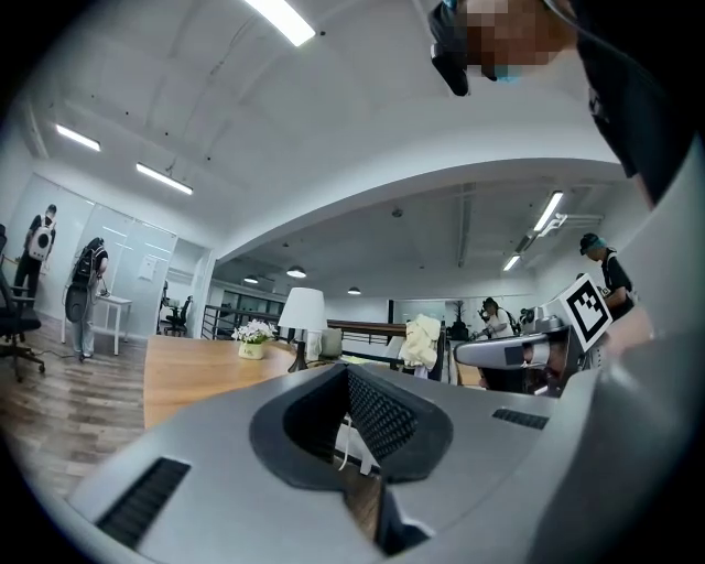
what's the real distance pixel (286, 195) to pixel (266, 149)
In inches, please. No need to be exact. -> Best guess: 39 inches.
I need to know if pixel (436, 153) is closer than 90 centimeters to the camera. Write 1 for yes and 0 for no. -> 0
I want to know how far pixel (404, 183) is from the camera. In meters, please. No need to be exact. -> About 1.26 meters from the camera.
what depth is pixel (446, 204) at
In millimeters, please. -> Roughly 2669 millimeters.
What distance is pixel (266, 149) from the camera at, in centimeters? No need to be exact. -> Looks like 214 centimeters.
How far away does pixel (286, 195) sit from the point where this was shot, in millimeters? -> It's roughly 2268 millimeters from the lens.
